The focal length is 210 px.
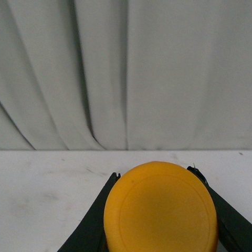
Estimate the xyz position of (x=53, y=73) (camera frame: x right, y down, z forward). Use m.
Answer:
(-0.112, -0.081, 0.322)

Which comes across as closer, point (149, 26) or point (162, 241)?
point (162, 241)

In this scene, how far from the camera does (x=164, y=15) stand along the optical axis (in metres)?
0.266

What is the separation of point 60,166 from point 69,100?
17.1 centimetres

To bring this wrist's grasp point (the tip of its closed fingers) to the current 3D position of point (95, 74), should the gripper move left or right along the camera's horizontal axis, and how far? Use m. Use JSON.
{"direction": "left", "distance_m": 0.056}

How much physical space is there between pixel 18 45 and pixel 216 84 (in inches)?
12.24

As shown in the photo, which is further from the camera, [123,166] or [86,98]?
[123,166]

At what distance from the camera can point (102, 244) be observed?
0.062 metres

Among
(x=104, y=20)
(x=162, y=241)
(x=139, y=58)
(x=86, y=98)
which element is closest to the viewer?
(x=162, y=241)

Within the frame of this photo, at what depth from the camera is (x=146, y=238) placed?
0.063m

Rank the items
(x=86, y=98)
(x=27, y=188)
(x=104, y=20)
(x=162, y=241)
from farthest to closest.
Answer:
(x=27, y=188) > (x=86, y=98) > (x=104, y=20) > (x=162, y=241)

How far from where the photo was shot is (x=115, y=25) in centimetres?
27.6

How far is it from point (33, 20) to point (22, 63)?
0.278 feet

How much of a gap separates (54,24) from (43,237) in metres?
0.327

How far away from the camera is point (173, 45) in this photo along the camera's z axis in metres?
0.292

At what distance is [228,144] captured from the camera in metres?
0.438

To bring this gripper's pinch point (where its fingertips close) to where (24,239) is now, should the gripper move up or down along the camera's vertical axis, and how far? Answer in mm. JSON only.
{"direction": "down", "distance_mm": 165}

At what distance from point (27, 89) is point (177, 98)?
10.23 inches

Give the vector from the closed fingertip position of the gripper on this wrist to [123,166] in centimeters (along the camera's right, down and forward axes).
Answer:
(-1.4, 6.2, 34.4)

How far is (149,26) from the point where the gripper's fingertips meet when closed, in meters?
0.233

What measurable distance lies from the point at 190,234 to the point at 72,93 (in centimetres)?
31.8

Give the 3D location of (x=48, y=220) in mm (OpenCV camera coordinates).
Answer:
(-135, 167, 364)

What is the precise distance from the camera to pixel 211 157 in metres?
0.447

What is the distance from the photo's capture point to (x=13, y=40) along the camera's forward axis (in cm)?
30.6

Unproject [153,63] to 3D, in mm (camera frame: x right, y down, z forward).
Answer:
(41, -92, 309)

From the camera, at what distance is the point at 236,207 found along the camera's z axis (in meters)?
0.357

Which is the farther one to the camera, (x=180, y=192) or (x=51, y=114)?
(x=51, y=114)
